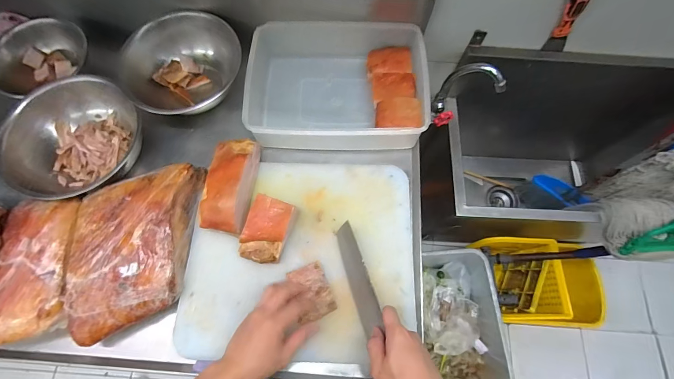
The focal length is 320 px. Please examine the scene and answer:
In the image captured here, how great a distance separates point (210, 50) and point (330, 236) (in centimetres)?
46.1

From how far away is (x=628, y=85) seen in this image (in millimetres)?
957

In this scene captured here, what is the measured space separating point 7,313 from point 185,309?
0.262 m

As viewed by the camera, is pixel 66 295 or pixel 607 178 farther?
pixel 607 178

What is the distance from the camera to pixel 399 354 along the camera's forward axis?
0.404m

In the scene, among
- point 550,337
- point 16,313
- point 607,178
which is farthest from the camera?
point 550,337

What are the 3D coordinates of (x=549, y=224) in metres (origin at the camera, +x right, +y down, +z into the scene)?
(0.707, 0.118, 1.056)

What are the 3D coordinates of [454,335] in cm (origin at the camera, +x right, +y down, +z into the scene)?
(33.6, 41.7, 91.2)

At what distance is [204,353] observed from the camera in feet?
1.649

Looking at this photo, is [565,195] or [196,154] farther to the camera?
[565,195]

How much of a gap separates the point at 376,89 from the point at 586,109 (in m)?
0.885

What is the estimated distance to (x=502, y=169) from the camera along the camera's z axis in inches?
47.24

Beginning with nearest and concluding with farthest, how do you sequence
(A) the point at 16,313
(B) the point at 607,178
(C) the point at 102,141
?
(A) the point at 16,313
(C) the point at 102,141
(B) the point at 607,178

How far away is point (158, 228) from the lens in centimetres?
52.2

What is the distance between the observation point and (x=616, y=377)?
1246mm

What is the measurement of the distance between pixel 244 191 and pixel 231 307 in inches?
7.72

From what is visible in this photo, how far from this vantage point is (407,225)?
0.582 metres

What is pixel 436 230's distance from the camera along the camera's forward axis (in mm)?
1084

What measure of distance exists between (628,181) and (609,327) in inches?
30.92

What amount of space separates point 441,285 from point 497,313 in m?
0.170

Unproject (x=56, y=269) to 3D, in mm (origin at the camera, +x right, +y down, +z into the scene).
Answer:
(-451, 129, 512)

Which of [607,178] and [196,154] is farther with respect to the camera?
[607,178]

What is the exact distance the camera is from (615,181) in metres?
0.937
